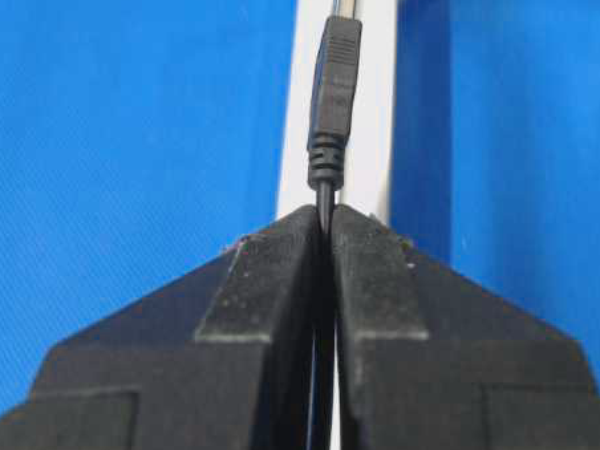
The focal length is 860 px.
From the lens, the frame bar at (x=367, y=158) is about 22.6 centimeters away.
Ranking point (x=397, y=268) and point (x=47, y=408) by depth, the farther comes out as point (x=397, y=268).
Seen from the camera, point (x=554, y=126) lies further off than point (x=82, y=364) by about 18.8 centimeters.
Judging by eye, point (x=162, y=436) is 6.9 centimeters from the camera.
